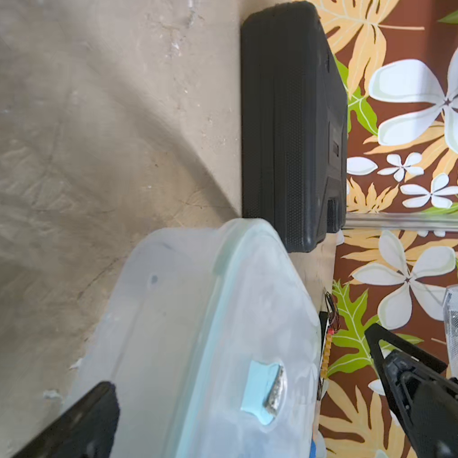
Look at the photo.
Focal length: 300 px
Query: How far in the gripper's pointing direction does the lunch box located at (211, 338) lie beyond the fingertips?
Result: 1.5 cm
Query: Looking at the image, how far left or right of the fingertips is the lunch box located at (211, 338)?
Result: left 2.1 cm
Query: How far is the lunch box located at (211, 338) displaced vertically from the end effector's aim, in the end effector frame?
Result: up 1.0 cm
